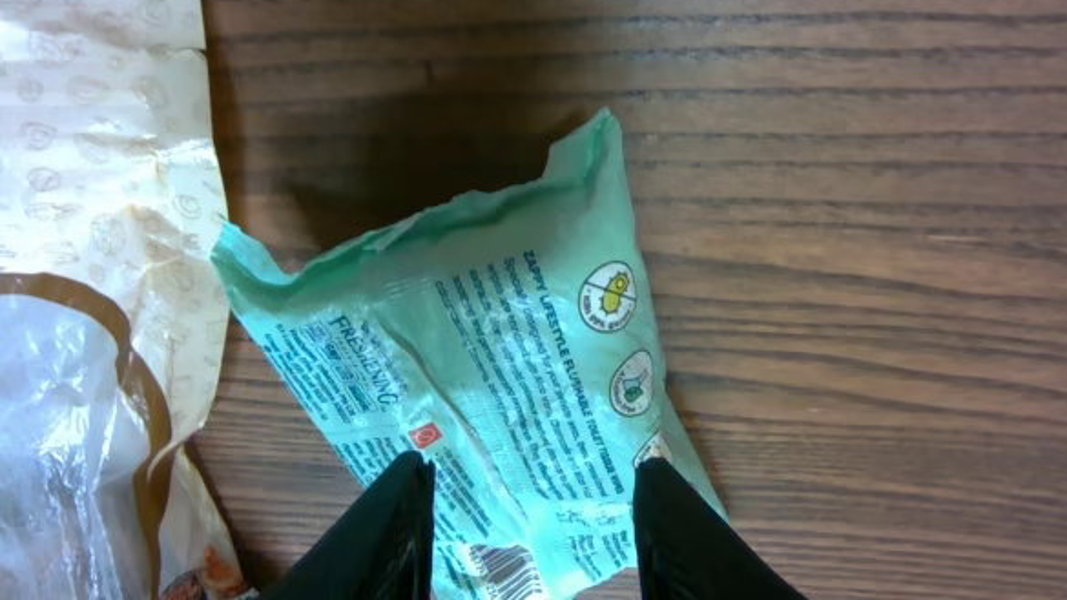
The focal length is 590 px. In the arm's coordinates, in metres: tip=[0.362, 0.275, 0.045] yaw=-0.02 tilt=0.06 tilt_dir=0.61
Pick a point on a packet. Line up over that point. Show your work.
Packet: at (458, 341)
Going straight down, the gripper lands at: (544, 409)
Error right in the image ≈ -0.015 m
Error up in the image ≈ 0.016 m
Image right, in the arm's axes = (cos(yaw), sin(yaw)) = (cos(-0.02), sin(-0.02)) = (1.000, -0.020)
Image up, in the arm's axes = (-sin(yaw), cos(yaw)) = (0.020, 1.000)
Move = error right · image right + error up · image up = -0.015 · (1.000, -0.020) + 0.016 · (0.020, 1.000) = (-0.015, 0.016) m
New position = tip + move = (0.362, 0.275) + (-0.015, 0.016) = (0.347, 0.291) m
Distance to move = √((-0.015)² + 0.016²) = 0.022 m
Lined up to begin with (within 0.02 m)? 0.022 ≥ 0.02, so no
